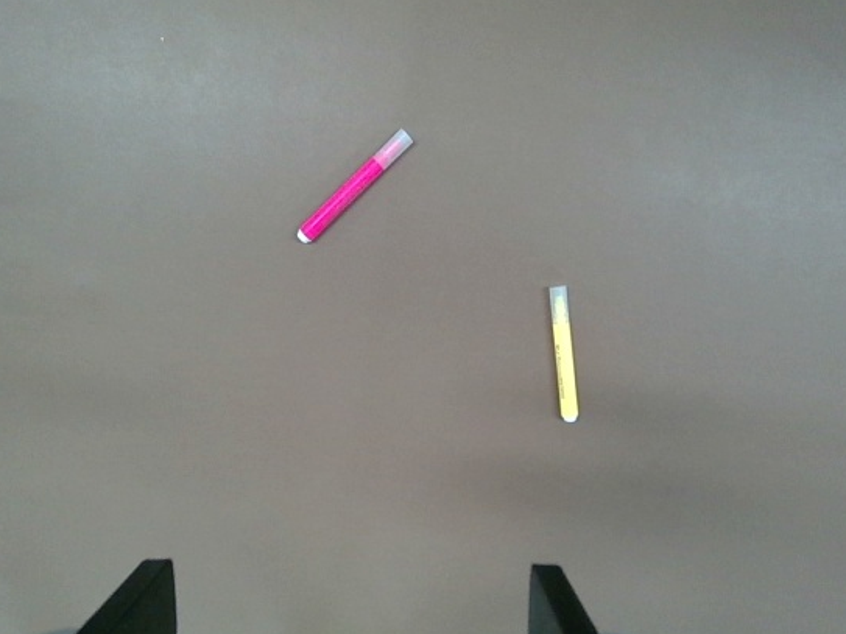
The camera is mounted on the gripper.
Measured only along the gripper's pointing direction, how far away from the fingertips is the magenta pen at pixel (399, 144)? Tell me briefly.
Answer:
Approx. 397 mm.
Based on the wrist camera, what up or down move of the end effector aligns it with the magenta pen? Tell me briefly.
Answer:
Offset is 205 mm up.
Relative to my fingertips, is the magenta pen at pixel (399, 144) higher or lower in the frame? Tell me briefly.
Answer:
The magenta pen at pixel (399, 144) is higher in the frame.
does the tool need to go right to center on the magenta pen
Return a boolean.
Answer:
true
